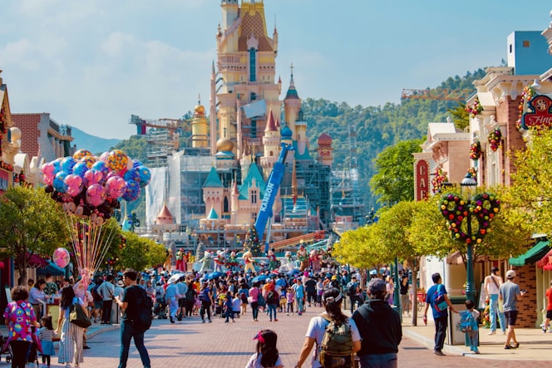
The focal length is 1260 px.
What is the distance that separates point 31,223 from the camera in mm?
39737

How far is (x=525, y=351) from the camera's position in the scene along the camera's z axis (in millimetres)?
25041

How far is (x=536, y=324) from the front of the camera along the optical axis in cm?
3676

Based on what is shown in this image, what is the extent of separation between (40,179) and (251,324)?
2311 centimetres

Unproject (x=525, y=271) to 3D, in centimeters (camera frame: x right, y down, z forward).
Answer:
(749, 261, 3822)

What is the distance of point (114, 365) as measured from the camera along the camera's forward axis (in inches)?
897

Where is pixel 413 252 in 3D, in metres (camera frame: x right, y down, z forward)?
(4.59, 2.30, 42.40)

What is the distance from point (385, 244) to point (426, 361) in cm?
2046

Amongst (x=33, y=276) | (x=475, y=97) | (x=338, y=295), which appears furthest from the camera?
(x=33, y=276)

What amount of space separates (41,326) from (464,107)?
51.5m

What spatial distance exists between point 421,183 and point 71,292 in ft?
131

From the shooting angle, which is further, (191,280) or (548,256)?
(191,280)

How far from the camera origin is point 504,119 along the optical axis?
40.7 meters

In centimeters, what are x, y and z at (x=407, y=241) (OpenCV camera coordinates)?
(444, 193, 4282)

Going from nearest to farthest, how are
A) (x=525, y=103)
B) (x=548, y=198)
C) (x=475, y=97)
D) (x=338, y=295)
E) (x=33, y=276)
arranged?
(x=338, y=295), (x=548, y=198), (x=525, y=103), (x=475, y=97), (x=33, y=276)

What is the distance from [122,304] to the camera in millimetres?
19487

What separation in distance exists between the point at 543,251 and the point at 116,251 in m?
25.4

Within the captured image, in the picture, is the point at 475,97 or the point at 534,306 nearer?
the point at 534,306

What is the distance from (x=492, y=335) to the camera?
103 feet

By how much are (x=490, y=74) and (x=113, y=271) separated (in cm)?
2000

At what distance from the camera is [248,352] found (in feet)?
86.6

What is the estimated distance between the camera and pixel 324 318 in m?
12.3

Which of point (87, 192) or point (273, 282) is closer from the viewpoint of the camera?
point (87, 192)
